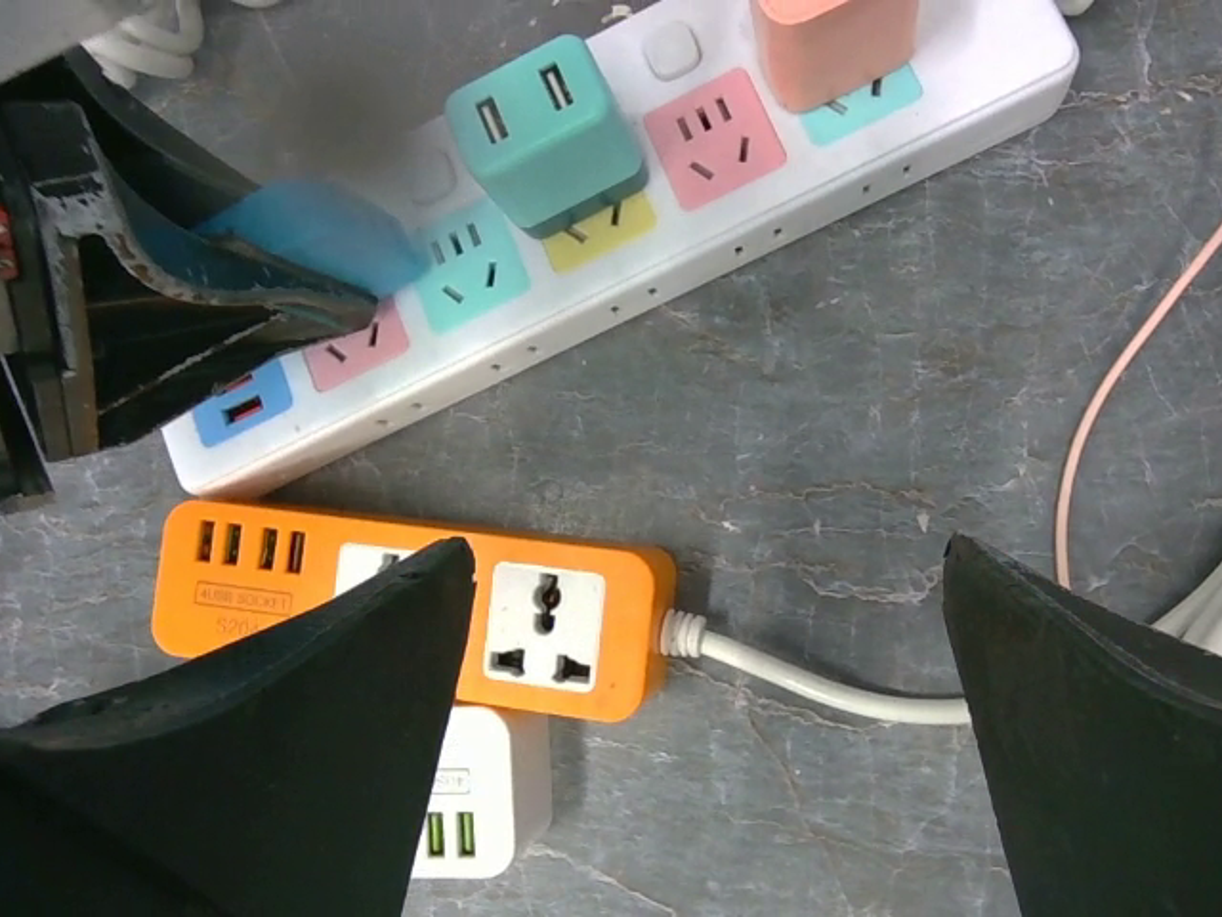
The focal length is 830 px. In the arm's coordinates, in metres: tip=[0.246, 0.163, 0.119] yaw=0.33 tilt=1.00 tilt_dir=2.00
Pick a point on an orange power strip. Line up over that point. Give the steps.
Orange power strip: pixel (573, 600)
Where the gripper would land: (767, 555)
Gap right in the picture ~ -0.052 m
Gap up in the picture ~ -0.013 m
Picture right, in the arm's axes = (cos(yaw), sin(yaw)) = (cos(0.33), sin(0.33)) = (0.946, 0.324)
Picture up, in the arm's axes = (-sin(yaw), cos(yaw)) = (-0.324, 0.946)
Move = gap right * picture right + gap up * picture up = -0.052 * (0.946, 0.324) + (-0.013) * (-0.324, 0.946) = (-0.045, -0.029) m
New position = tip + move = (0.246, 0.163) + (-0.045, -0.029) = (0.201, 0.134) m
Length of the move = sqrt((-0.045)**2 + (-0.029)**2) = 0.054 m
Already lined up (within 0.02 m)? 0.054 >= 0.02, so no
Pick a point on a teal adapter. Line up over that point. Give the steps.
Teal adapter: pixel (541, 128)
Where the gripper would land: (767, 555)
Gap right in the picture ~ -0.046 m
Gap up in the picture ~ 0.103 m
Picture right, in the arm's axes = (cos(yaw), sin(yaw)) = (cos(0.33), sin(0.33)) = (0.946, 0.324)
Picture up, in the arm's axes = (-sin(yaw), cos(yaw)) = (-0.324, 0.946)
Move = gap right * picture right + gap up * picture up = -0.046 * (0.946, 0.324) + 0.103 * (-0.324, 0.946) = (-0.077, 0.083) m
New position = tip + move = (0.246, 0.163) + (-0.077, 0.083) = (0.169, 0.246) m
Length of the move = sqrt((-0.077)**2 + 0.083**2) = 0.113 m
Already lined up (within 0.02 m)? 0.113 >= 0.02, so no
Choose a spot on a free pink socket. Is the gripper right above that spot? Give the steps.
Free pink socket: pixel (715, 138)
Where the gripper would land: (767, 555)
Gap right in the picture ~ -0.011 m
Gap up in the picture ~ 0.120 m
Picture right, in the arm's axes = (cos(yaw), sin(yaw)) = (cos(0.33), sin(0.33)) = (0.946, 0.324)
Picture up, in the arm's axes = (-sin(yaw), cos(yaw)) = (-0.324, 0.946)
Move = gap right * picture right + gap up * picture up = -0.011 * (0.946, 0.324) + 0.120 * (-0.324, 0.946) = (-0.049, 0.110) m
New position = tip + move = (0.246, 0.163) + (-0.049, 0.110) = (0.197, 0.273) m
Length of the move = sqrt((-0.049)**2 + 0.110**2) = 0.120 m
Lined up (within 0.02 m)? 0.120 >= 0.02, so no
